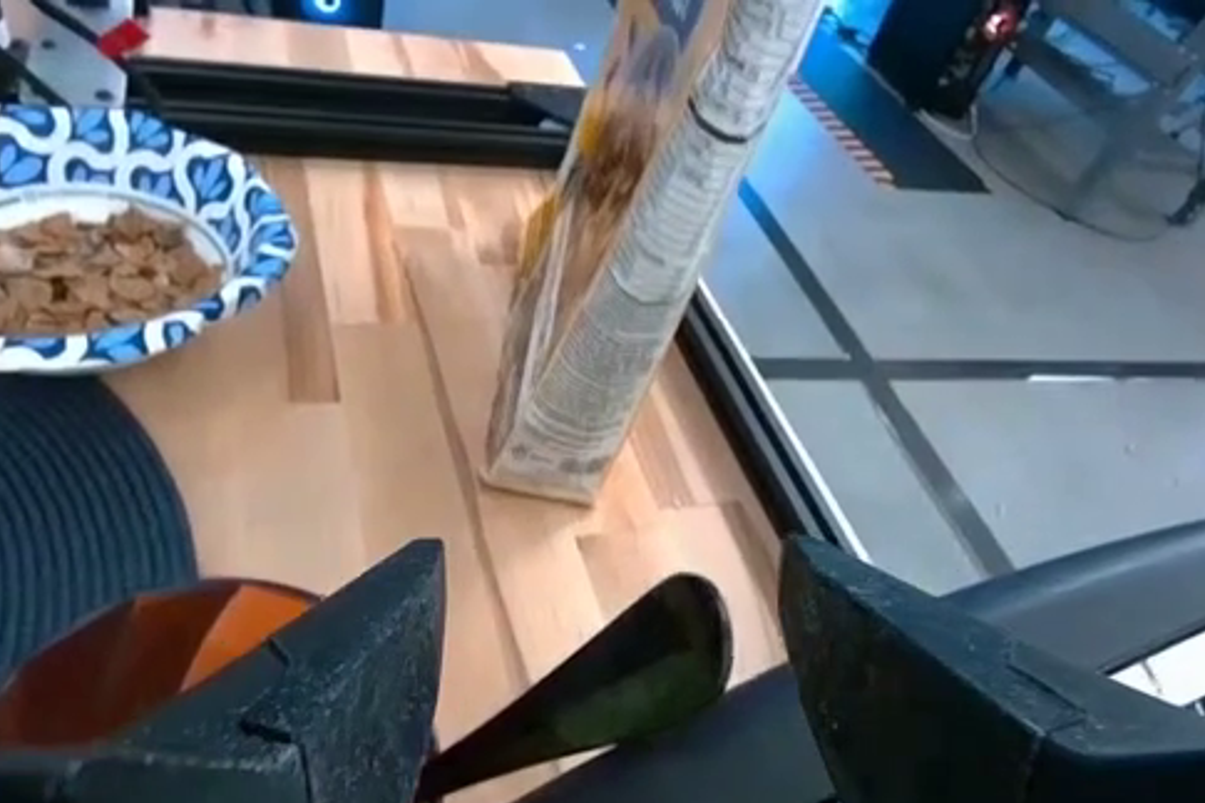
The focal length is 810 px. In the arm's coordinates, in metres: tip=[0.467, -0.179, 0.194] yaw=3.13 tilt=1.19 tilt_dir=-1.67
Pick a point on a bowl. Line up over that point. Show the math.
Bowl: pixel (38, 229)
Where the gripper would land: (574, 693)
Error right in the picture ≈ -0.225 m
Error up in the picture ≈ 0.277 m
Picture right, in the arm's axes = (cos(yaw), sin(yaw)) = (cos(3.13), sin(3.13)) = (-1.000, 0.012)
Picture up, in the arm's axes = (-sin(yaw), cos(yaw)) = (-0.012, -1.000)
Move = error right × picture right + error up × picture up = -0.225 × (-1.000, 0.012) + 0.277 × (-0.012, -1.000) = (0.222, -0.280) m
New position = tip + move = (0.467, -0.179) + (0.222, -0.280) = (0.689, -0.459) m
Length of the move = √(0.222² + (-0.280)²) = 0.357 m
Already lined up (within 0.02 m)? 0.357 ≥ 0.02, so no
